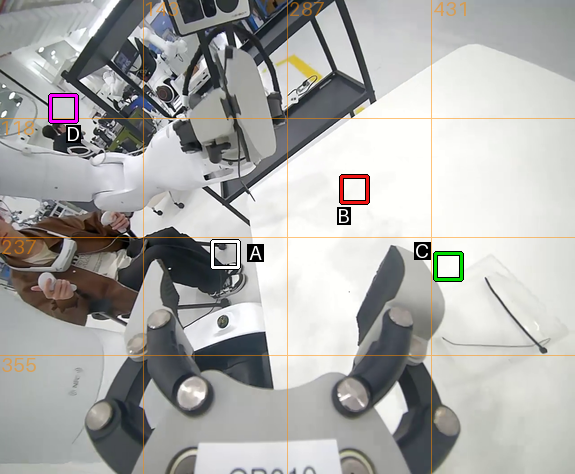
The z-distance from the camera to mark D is 276 centimetres.
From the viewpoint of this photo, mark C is 26 centimetres away.
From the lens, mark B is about 39 centimetres away.
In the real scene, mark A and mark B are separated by 108 centimetres, point to point.
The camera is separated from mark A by 133 centimetres.
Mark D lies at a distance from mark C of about 445 centimetres.
